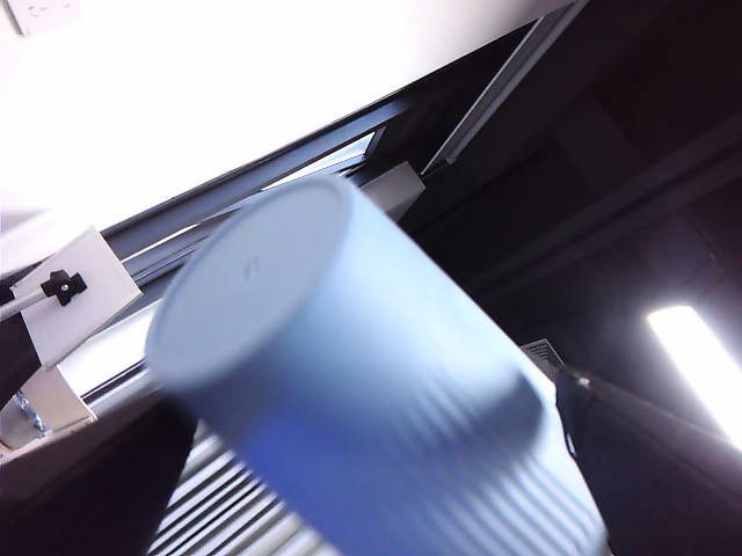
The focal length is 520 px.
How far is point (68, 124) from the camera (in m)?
0.925
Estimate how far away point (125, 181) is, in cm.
107.0
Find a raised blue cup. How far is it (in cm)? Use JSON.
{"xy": [347, 372], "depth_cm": 10.3}
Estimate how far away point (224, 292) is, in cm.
11.5
